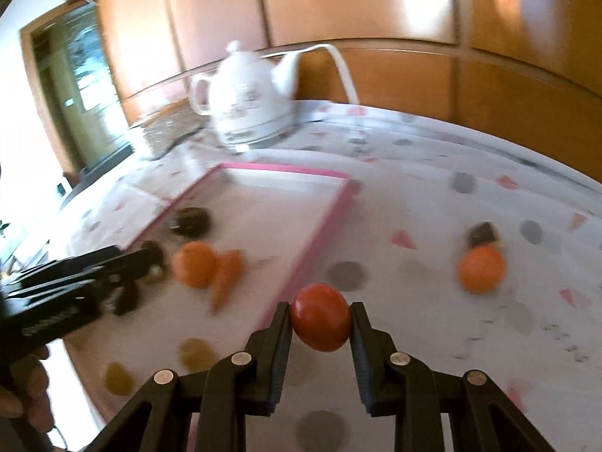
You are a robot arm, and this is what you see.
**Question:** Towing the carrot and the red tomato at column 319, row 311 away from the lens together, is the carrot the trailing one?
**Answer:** no

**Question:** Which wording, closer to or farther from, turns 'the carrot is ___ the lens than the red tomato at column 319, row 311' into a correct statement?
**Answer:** farther from

